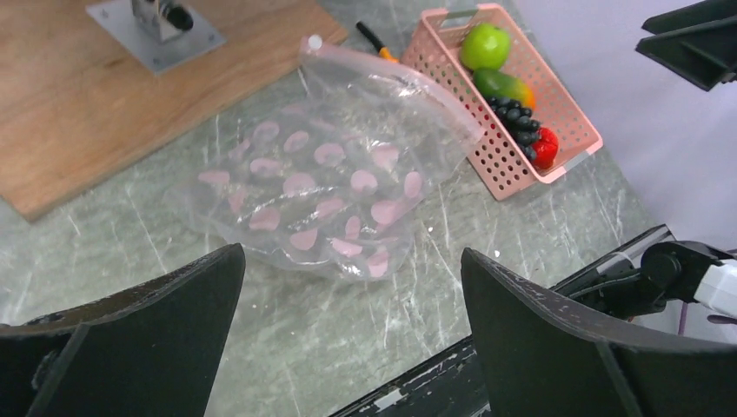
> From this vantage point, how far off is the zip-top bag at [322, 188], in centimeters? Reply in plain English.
Around 32.3 cm.
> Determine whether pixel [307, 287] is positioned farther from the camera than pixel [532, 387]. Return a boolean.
true
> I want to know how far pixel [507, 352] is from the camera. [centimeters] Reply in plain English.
Around 10.0 cm.
